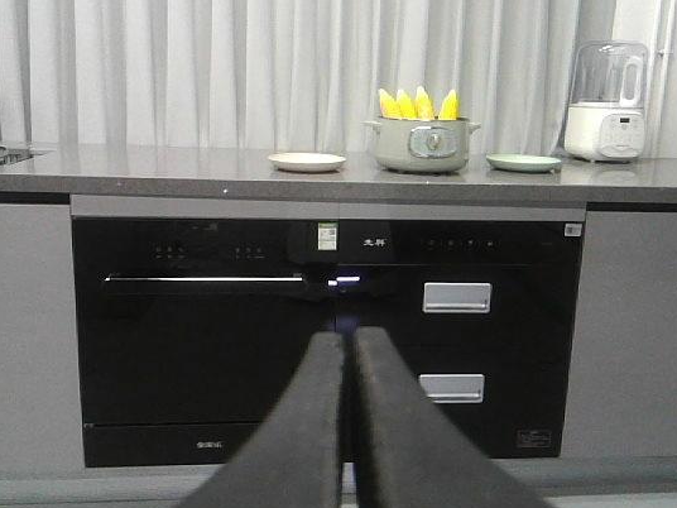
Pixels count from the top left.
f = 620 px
Question: Distance of the cream plate located at (307, 162) from the lens?
1: 161 cm
2: 265 cm
3: 59 cm
4: 98 cm
Answer: 1

Question: Tell me how far it is between the grey-green pot located at (421, 147) and the cream plate located at (307, 162).
1: 31 cm
2: 22 cm
Answer: 1

Question: Looking at this photo, what's the depth of the corn located at (418, 104)?
1: 92 cm
2: 166 cm
Answer: 2

Question: Is the grey-green pot located at (421, 147) nearer the camera than the white appliance located at (606, 102), or is it the reverse?
1: the grey-green pot
2: the white appliance
Answer: 1

